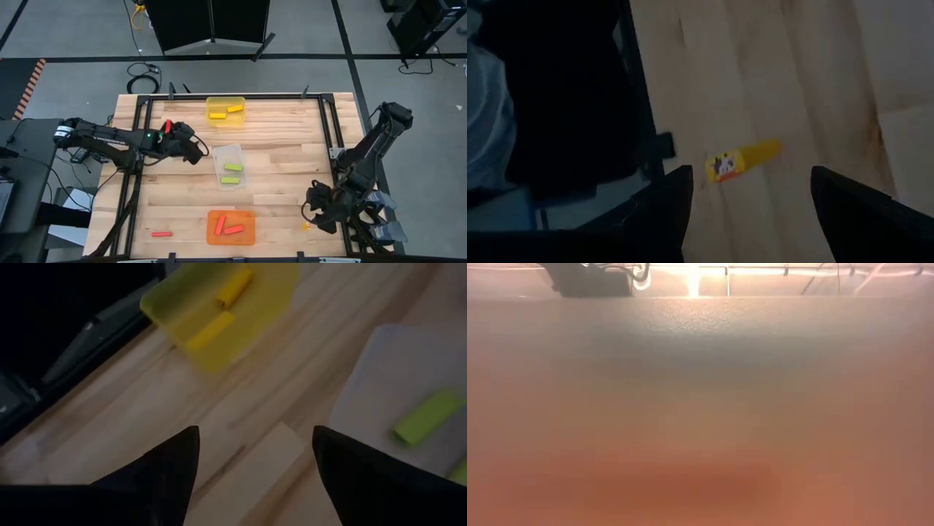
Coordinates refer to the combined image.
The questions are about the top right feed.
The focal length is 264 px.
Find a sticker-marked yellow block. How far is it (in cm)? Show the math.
Pixel: (743, 161)
Endpoints: (739, 147), (748, 170)
Size in the image = sqrt((748 - 739)^2 + (170 - 147)^2) = 25 px
Physical size: about 1.4 cm
Depth = focal length * physical size / size in the image = 264 * 1.4 / 25 = 14.8 cm
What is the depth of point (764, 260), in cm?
22.6
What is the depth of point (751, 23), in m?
0.219
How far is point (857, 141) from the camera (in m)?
0.189
